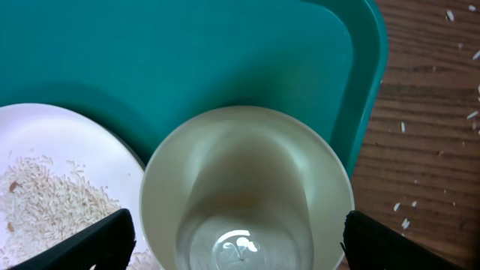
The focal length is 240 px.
Query: need to line the fingers up with the large white plate at (43, 130), which way, left or right?
Result: left
Query: Estimate the distance from the camera to the large white plate at (43, 130).
Result: approx. 181 millimetres
